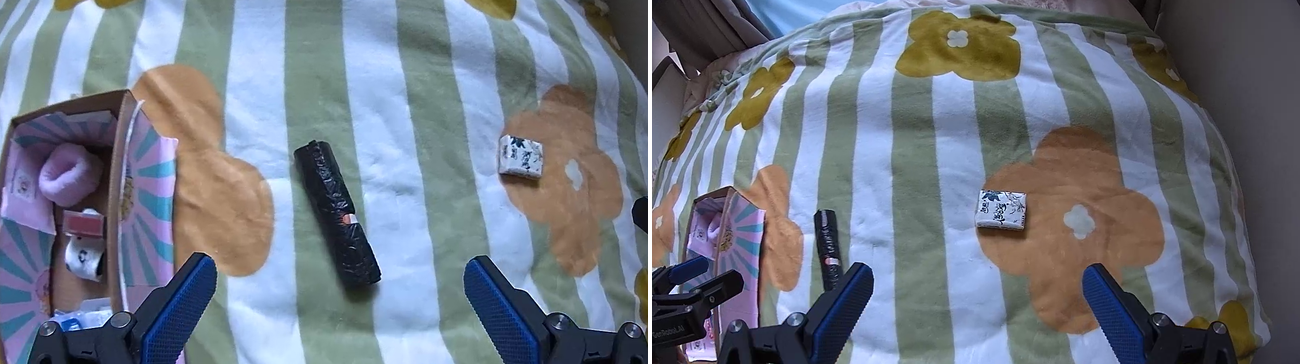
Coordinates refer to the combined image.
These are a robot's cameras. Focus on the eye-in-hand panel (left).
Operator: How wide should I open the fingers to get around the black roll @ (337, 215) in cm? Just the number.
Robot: 3.6
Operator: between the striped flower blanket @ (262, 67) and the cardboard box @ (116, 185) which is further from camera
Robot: striped flower blanket
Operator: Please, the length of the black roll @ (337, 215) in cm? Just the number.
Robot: 14.3
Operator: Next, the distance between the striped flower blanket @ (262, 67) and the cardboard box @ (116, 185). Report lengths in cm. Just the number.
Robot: 20.5
